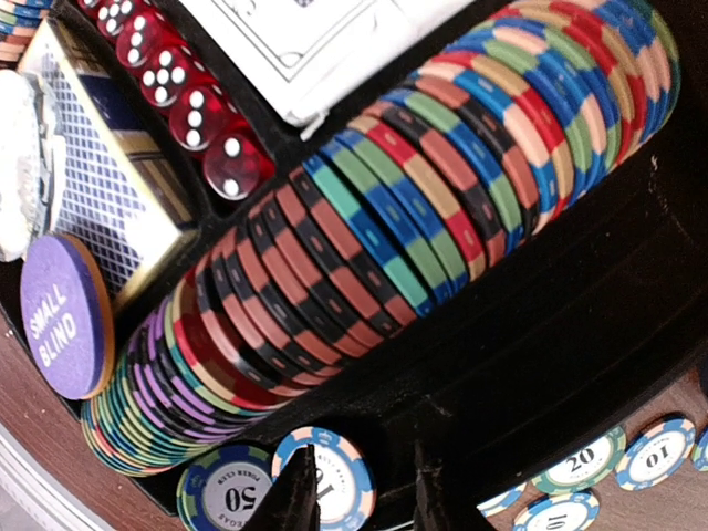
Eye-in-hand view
Query: What's the z-distance of the point at (426, 329) from the camera?
(A) 52 millimetres (B) 101 millimetres (C) 27 millimetres
Result: (B)
Query: camera to the point at (616, 459) distance pls
(A) 66 millimetres (B) 180 millimetres (C) 109 millimetres
Result: (C)
Query: I want to know how far the point at (87, 212) is from the camera.
(A) 147 millimetres (B) 262 millimetres (C) 83 millimetres (D) 466 millimetres
Result: (C)
